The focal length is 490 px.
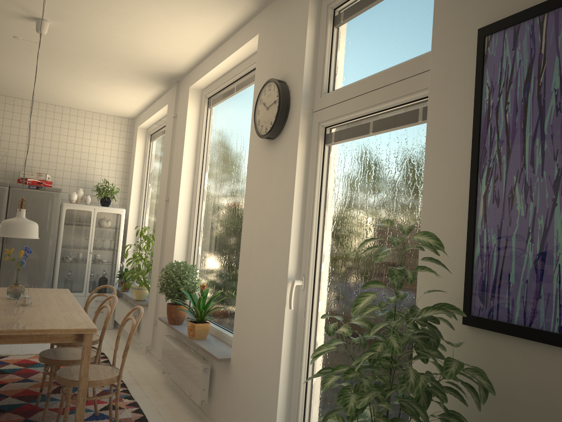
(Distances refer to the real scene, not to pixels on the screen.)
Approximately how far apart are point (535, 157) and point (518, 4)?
0.52 m

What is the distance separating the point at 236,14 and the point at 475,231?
2.53 metres

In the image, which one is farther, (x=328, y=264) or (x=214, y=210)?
(x=214, y=210)

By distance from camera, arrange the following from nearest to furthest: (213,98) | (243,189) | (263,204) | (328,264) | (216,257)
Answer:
(328,264), (263,204), (243,189), (216,257), (213,98)

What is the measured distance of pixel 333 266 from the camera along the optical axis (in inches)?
98.9

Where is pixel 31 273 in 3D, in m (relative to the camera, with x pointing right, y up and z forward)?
(-3.02, -0.80, 5.87)

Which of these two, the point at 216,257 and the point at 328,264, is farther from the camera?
the point at 216,257

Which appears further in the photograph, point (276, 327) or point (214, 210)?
point (214, 210)

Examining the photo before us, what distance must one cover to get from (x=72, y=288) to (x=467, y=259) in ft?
18.6

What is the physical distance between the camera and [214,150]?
14.6ft

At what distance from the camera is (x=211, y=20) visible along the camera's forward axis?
3.57 metres

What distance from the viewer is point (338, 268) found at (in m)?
2.47

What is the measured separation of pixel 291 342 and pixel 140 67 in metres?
3.27

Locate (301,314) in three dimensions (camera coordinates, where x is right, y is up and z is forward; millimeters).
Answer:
(113, -583, 2667)

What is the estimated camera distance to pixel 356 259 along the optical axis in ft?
7.71

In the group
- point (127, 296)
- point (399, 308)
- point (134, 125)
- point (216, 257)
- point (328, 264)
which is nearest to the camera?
point (399, 308)

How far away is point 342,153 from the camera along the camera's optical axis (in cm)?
255

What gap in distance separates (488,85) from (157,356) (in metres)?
4.01

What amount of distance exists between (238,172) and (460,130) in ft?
7.85

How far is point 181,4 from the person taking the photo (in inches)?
133

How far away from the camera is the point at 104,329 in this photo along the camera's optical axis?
3415 mm

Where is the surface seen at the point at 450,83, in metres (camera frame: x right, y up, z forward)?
(0.62, 0.45, 1.78)

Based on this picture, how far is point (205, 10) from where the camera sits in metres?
3.42
